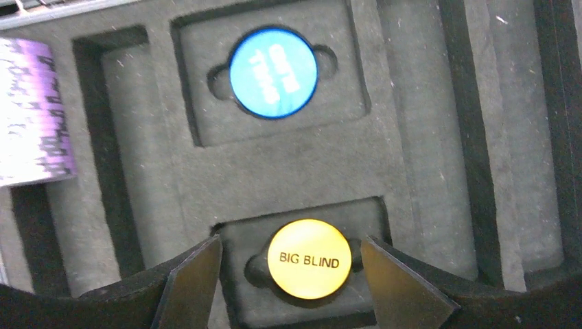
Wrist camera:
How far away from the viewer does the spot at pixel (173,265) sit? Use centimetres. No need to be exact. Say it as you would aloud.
ten centimetres
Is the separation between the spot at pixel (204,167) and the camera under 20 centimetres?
yes
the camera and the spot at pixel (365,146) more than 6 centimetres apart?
yes
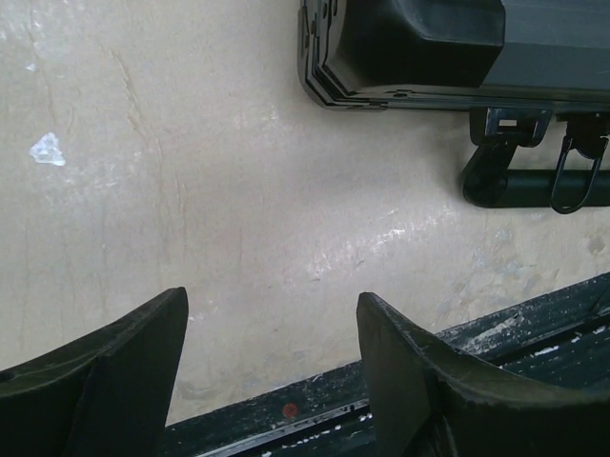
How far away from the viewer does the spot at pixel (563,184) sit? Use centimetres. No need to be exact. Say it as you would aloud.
twenty-five centimetres
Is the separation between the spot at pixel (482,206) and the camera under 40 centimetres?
yes
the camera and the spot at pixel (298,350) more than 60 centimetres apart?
no
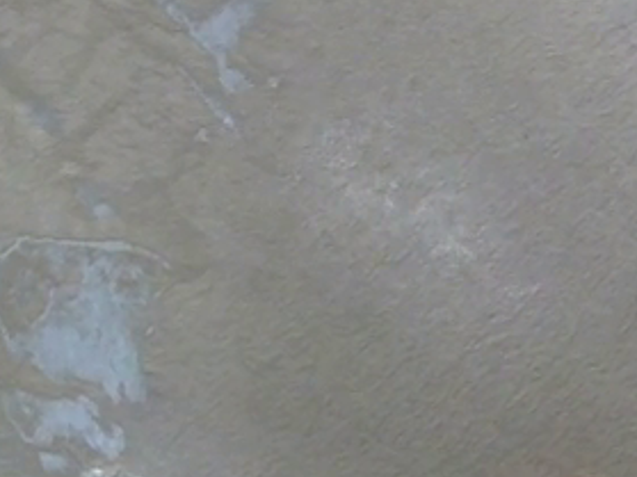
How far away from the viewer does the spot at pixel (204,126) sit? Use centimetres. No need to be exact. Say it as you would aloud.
seventeen centimetres
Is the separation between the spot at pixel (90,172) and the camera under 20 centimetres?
yes
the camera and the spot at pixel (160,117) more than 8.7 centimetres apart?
yes
